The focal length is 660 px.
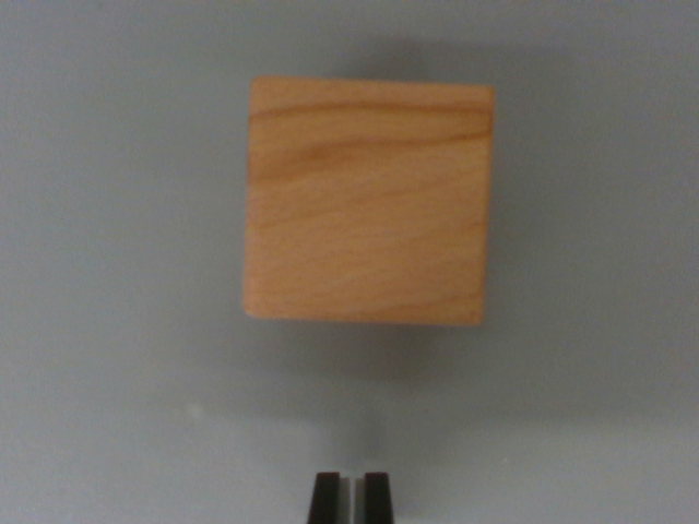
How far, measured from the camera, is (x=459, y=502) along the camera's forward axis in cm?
16.5

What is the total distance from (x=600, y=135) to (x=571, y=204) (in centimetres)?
1.8

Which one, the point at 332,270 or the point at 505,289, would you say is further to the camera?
the point at 505,289

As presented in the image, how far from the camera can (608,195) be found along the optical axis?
16.5 cm

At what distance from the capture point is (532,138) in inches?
6.44

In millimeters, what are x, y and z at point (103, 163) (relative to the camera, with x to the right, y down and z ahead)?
(-60, -25, 160)

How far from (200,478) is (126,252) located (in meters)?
0.06

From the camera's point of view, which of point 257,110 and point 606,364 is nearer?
point 257,110

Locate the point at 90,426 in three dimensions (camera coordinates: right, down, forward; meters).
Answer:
(-0.063, 0.038, 0.161)

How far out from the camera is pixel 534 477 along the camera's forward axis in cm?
16.5

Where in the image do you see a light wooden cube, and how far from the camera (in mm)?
[367,201], 120 mm

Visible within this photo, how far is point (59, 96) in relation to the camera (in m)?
0.16

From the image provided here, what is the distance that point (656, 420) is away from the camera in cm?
16.6

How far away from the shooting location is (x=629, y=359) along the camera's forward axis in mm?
166

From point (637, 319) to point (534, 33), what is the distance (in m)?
0.07

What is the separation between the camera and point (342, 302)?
120 mm

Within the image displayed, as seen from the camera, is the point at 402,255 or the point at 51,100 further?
the point at 51,100

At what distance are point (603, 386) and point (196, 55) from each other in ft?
0.42
